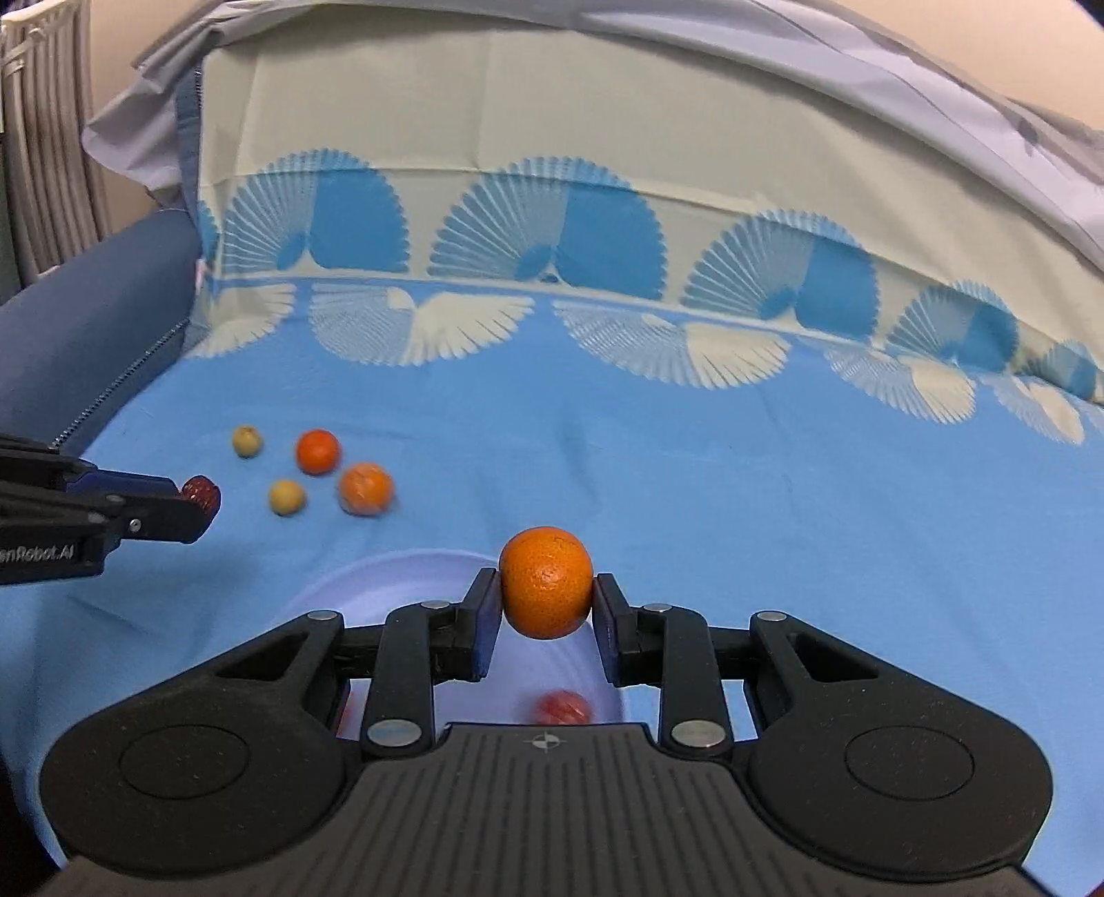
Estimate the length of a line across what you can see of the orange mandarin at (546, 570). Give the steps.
Actual span ≈ 3.3 cm
Endpoints: (541, 527), (555, 638)
Apparent span = √((555 − 541)² + (638 − 527)²) = 112 px
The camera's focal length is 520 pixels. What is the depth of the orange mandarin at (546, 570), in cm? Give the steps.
Distance = focal length × actual span / apparent span = 520 × 3.3 / 112 = 15.3 cm
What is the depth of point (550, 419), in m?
0.438
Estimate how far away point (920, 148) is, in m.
0.442
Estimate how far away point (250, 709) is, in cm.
5.5
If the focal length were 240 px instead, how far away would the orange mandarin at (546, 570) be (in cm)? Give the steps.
Distance = focal length × actual span / apparent span = 240 × 3.3 / 112 = 7.1 cm
